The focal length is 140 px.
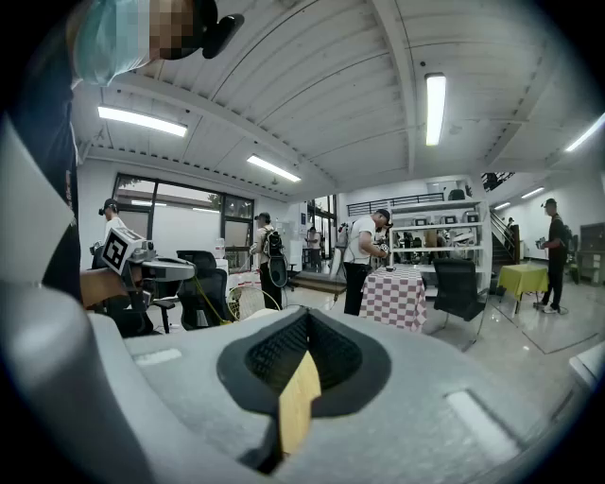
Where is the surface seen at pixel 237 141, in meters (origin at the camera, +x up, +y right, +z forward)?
(1.706, -1.193, 2.107)

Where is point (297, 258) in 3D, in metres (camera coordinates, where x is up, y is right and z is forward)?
(-0.668, -0.268, 4.643)

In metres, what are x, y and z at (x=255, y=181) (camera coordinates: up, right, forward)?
(1.606, -1.398, 3.753)

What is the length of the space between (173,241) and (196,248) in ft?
1.990

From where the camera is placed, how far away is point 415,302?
121.9 centimetres

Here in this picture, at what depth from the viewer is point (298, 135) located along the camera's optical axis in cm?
208.4

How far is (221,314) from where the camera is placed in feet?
3.522

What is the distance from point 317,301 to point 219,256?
2.429 meters

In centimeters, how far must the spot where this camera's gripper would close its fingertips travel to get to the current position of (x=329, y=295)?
352.0

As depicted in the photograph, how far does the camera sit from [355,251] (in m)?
1.693

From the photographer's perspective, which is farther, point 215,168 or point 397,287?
point 215,168

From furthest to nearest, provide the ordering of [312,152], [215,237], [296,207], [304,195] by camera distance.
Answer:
1. [296,207]
2. [304,195]
3. [215,237]
4. [312,152]

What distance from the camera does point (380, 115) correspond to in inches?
60.59

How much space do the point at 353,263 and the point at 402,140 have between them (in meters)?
2.352

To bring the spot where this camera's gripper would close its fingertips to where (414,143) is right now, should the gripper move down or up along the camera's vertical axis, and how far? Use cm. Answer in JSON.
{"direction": "up", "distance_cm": 158.2}

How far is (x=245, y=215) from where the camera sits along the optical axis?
4205 millimetres

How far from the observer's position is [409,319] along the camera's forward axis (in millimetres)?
1235

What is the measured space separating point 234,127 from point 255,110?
374 millimetres

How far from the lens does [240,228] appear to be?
4.088 metres

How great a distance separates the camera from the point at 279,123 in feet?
5.868

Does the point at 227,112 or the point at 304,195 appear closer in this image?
the point at 227,112

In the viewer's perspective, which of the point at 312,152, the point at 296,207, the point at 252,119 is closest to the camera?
the point at 252,119

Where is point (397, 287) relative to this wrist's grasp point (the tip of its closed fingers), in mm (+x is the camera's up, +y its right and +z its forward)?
(-487, 1004, 1249)

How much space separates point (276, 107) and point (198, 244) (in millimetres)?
3577

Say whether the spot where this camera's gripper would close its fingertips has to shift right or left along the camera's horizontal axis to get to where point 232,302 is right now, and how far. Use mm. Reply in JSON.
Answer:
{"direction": "left", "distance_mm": 747}

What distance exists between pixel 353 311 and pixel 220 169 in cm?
395.5
